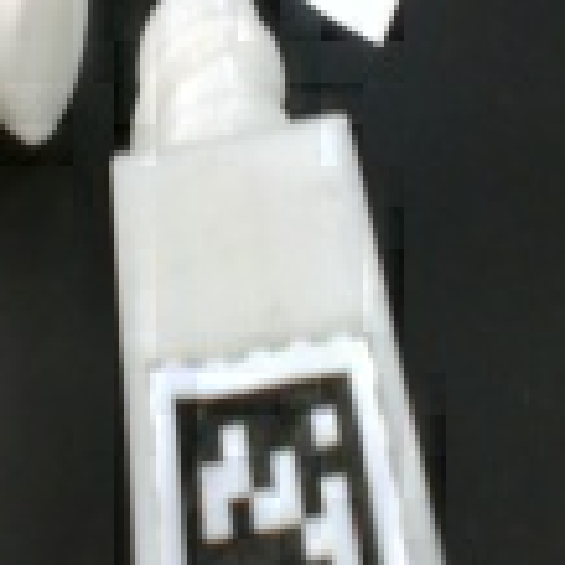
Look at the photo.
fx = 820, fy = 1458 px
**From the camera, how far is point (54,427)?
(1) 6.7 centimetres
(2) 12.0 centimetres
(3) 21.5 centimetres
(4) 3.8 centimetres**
2

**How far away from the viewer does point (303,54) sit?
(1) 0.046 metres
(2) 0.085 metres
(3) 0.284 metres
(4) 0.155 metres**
4

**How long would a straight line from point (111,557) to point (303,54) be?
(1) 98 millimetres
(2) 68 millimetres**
2

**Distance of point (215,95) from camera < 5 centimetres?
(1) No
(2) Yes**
1

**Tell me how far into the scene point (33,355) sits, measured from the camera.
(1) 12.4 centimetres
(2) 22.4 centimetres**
1

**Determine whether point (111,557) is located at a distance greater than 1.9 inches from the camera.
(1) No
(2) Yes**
2

